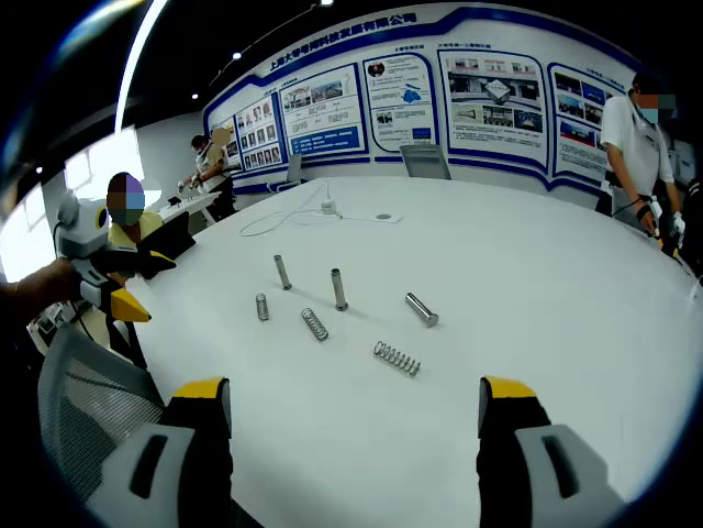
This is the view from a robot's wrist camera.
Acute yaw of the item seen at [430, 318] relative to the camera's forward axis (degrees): 20
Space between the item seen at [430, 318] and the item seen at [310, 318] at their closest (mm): 106
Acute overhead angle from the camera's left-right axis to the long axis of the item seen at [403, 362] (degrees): 43
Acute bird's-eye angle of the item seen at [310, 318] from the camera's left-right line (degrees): 56
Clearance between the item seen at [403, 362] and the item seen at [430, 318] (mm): 47
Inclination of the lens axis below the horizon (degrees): 30
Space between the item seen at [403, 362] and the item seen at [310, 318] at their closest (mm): 60
